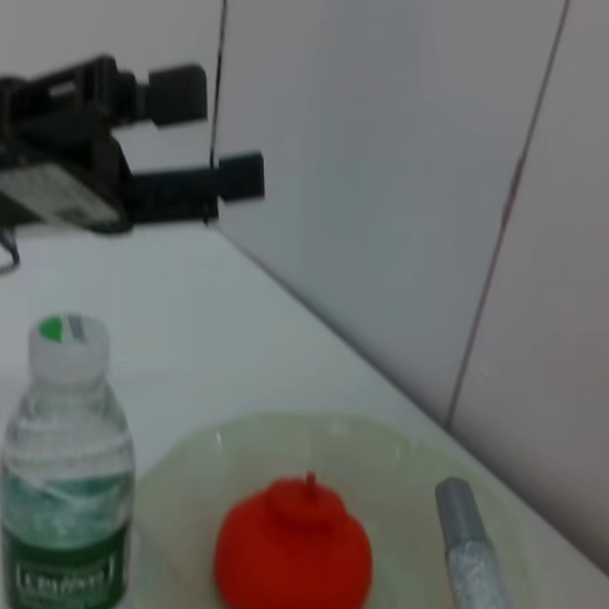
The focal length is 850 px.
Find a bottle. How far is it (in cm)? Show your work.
Pixel: (68, 456)
Edge pixels: (0, 489), (132, 489)
Apparent span = 132 - 0 = 132 px
Real span ≈ 5.6 cm
Distance from the camera = focal length · real span / apparent span = 850 · 5.6 / 132 = 36.1 cm
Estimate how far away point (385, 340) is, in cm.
71.5
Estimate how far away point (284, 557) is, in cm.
43.9
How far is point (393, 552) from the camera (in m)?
0.509
